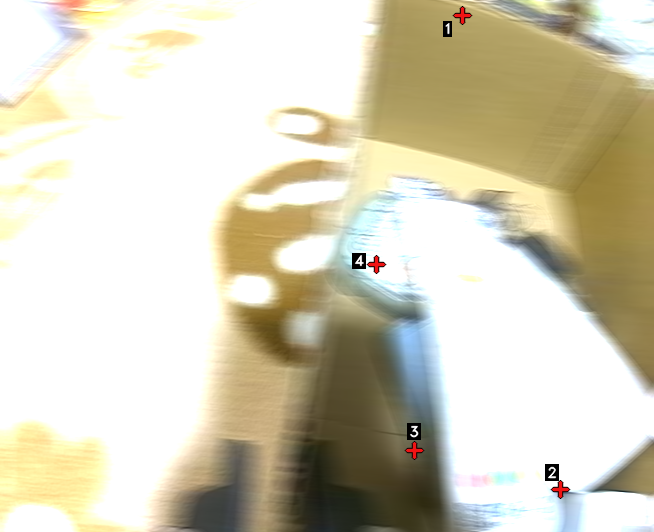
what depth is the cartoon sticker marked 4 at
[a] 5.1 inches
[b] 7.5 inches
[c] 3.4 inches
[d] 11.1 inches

[b] 7.5 inches

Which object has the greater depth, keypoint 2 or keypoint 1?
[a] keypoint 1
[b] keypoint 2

[a] keypoint 1

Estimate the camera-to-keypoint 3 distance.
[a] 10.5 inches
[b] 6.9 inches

[b] 6.9 inches

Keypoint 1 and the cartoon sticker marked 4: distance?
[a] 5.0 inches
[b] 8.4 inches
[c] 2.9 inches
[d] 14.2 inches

[a] 5.0 inches

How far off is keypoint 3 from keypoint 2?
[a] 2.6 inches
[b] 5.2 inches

[a] 2.6 inches

